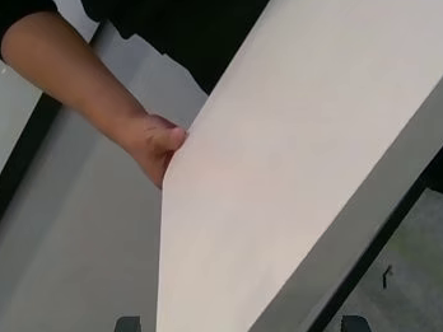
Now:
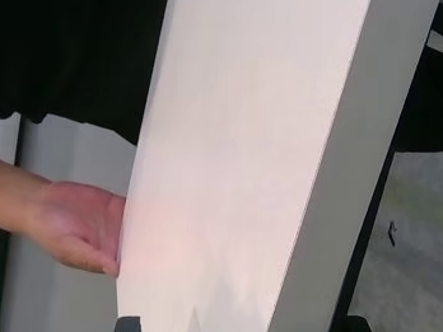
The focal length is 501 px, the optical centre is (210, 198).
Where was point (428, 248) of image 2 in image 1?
[417, 299]
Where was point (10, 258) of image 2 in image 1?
[27, 175]
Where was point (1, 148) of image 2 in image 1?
hidden
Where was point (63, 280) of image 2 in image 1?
[67, 213]
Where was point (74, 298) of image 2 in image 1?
[71, 233]
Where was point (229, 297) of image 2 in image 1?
[347, 134]
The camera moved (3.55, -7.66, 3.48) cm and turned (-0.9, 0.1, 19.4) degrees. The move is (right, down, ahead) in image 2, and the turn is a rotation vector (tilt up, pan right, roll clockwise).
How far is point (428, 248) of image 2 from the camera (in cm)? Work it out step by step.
Same point in image 1: (417, 299)
Lens distortion: small
With the camera's turn undone = (417, 299) rotated by (0.9, -0.1, -19.4) degrees = (436, 217)
Shift in y = 217 - 248 = -31 px
Pixels from centre = 217 - 198 = 19 px
Depth = (focal length * move down - pixels from centre * move ahead) / shift = (501 * (-7.66) - 19 * 3.48) / (-31) = (-3837.66 - 66.12) / (-31) = -3903.78 / (-31) = 125.9 cm
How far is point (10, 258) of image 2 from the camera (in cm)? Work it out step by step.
Same point in image 1: (27, 175)
Lens distortion: small
With the camera's turn undone = (27, 175) rotated by (0.9, -0.1, -19.4) degrees = (27, 230)
Shift in y = 230 - 258 = -28 px
Pixels from centre = 230 - 198 = 32 px
Depth = (focal length * move down - pixels from centre * move ahead) / shift = (501 * (-7.66) - 32 * 3.48) / (-28) = (-3837.66 - 111.36) / (-28) = -3949.02 / (-28) = 141.0 cm
